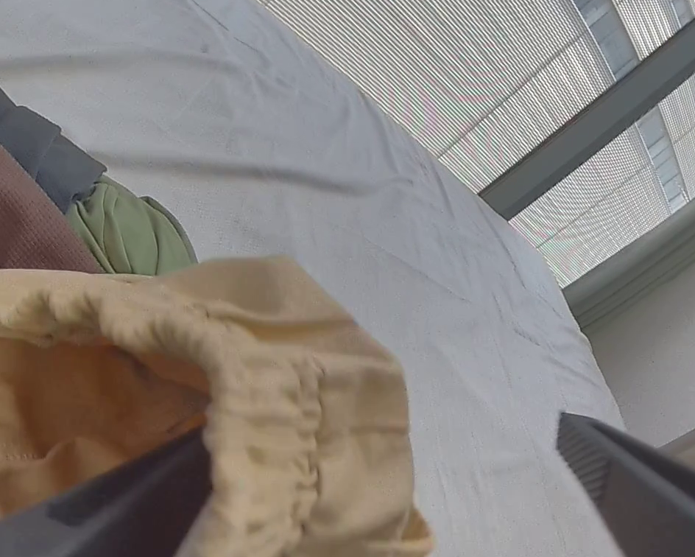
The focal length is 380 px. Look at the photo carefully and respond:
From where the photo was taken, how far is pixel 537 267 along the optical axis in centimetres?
131.1

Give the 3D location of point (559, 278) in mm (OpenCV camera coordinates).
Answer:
(1094, 17, 1795)

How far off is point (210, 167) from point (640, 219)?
6.419ft

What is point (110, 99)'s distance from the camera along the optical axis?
1.004 feet

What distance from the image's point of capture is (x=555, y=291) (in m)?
1.315

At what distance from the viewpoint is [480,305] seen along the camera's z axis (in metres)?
0.672

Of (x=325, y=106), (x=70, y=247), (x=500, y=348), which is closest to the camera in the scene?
(x=70, y=247)

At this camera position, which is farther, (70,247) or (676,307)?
(676,307)

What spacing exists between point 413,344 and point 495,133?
3.738 feet

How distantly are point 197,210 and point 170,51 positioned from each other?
25.6 cm

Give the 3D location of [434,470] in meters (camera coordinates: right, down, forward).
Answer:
(0.082, 0.191, 0.354)

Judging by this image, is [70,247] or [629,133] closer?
[70,247]

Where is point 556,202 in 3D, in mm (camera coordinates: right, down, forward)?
(880, -310, 1441)

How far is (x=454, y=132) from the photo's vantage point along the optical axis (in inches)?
49.89

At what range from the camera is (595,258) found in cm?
170.1

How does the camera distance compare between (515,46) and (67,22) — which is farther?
(515,46)

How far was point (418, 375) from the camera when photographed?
1.391 ft

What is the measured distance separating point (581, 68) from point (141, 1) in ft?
4.532

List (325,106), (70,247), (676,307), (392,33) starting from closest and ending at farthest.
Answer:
(70,247) < (325,106) < (392,33) < (676,307)

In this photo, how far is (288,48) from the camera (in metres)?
0.747

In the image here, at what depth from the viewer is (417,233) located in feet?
2.130

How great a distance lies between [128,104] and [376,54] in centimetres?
93.9

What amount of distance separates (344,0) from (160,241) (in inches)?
40.76
